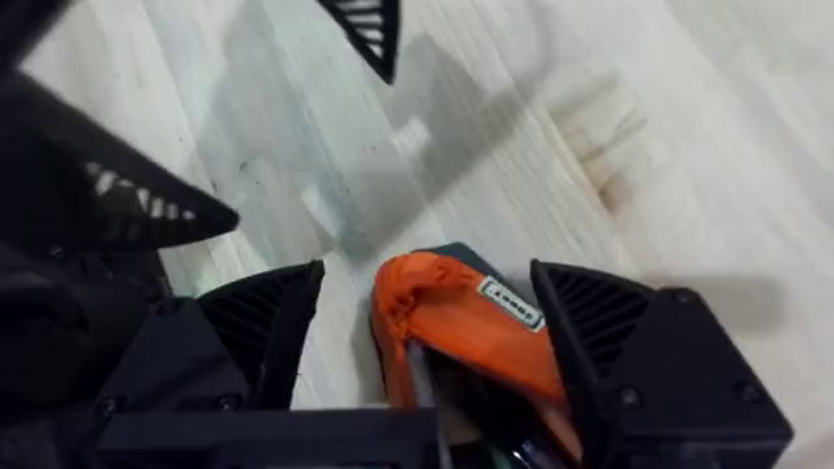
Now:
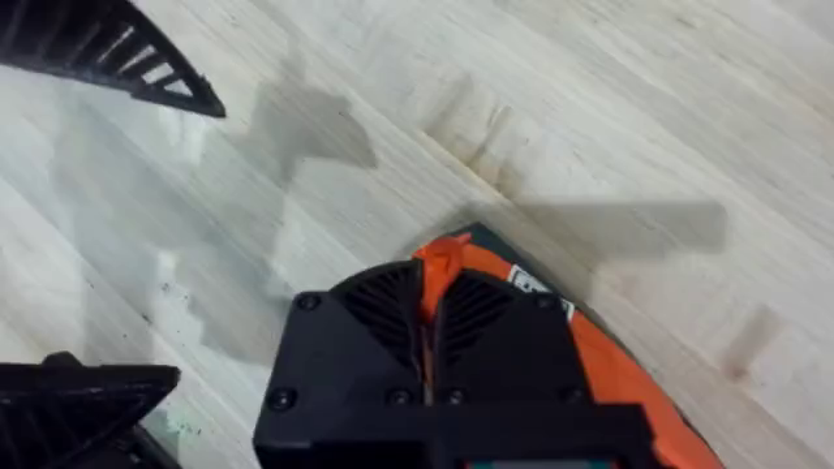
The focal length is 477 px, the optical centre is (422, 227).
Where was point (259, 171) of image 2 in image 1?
[374, 92]
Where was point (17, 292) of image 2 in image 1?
[115, 120]
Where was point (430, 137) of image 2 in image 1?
[552, 120]
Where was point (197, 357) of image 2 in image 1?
[243, 241]
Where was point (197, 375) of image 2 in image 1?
[236, 258]
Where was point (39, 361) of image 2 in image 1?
[107, 188]
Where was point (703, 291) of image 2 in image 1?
[780, 385]
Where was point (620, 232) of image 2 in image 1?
[713, 289]
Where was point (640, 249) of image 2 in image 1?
[728, 314]
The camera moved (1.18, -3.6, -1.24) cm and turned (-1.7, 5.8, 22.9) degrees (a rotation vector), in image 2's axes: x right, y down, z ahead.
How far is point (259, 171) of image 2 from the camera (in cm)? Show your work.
Match in image 1: (374, 92)
Lens distortion: small
With the camera's turn undone = (374, 92) rotated by (1.7, -5.8, -22.9) degrees = (272, 114)
Parallax in y = 114 - 171 = -57 px
Pixels from centre = 114 - 227 = -113 px
Depth = (focal length · move down - pixels from centre · move ahead) / parallax = (477 · (-3.6) - (-113) · (-1.24)) / (-57) = (-1717.2 - 140.12) / (-57) = -1857.32 / (-57) = 32.6 cm
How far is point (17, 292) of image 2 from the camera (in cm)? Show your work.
Match in image 1: (115, 120)
Lens distortion: small
With the camera's turn undone = (115, 120) rotated by (1.7, -5.8, -22.9) degrees = (19, 245)
Parallax in y = 245 - 292 = -47 px
Pixels from centre = 245 - 227 = 18 px
Depth = (focal length · move down - pixels from centre · move ahead) / parallax = (477 · (-3.6) - 18 · (-1.24)) / (-47) = (-1717.2 - (-22.32)) / (-47) = -1694.88 / (-47) = 36.1 cm
